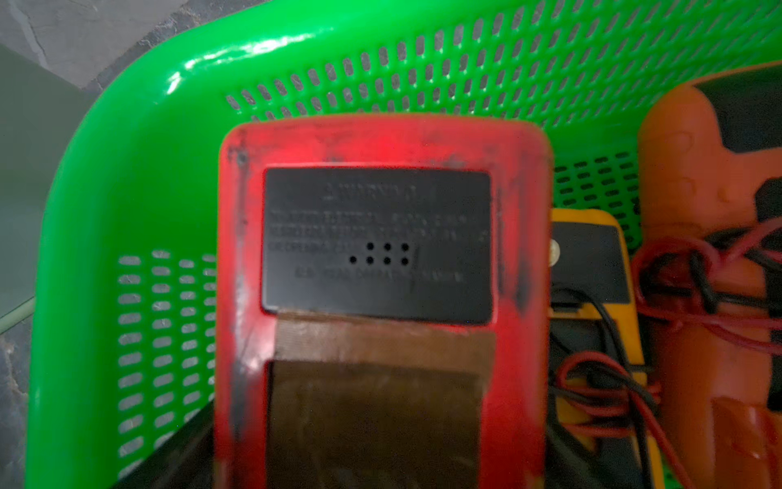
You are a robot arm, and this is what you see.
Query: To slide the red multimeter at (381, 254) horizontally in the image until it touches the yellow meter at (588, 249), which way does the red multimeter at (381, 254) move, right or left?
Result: right
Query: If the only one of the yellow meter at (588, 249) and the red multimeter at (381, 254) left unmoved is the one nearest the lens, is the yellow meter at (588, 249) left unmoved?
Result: no
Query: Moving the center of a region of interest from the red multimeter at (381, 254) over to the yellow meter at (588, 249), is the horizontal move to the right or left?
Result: right
